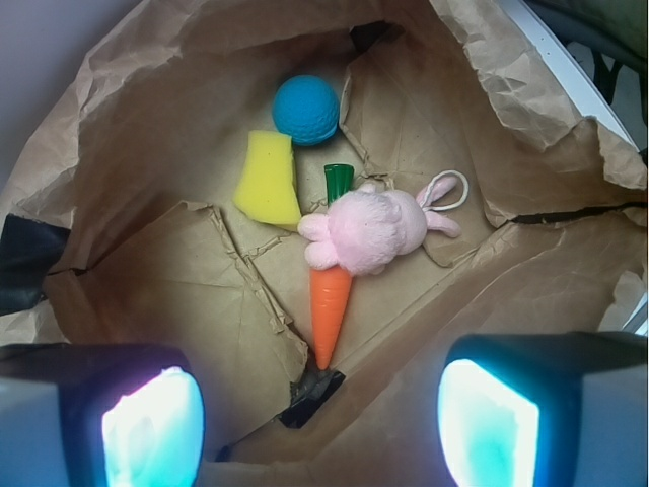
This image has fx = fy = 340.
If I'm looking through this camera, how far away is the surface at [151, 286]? 222 mm
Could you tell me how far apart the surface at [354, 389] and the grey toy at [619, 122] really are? Grey toy not visible
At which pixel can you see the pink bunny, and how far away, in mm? [369, 232], 172 mm
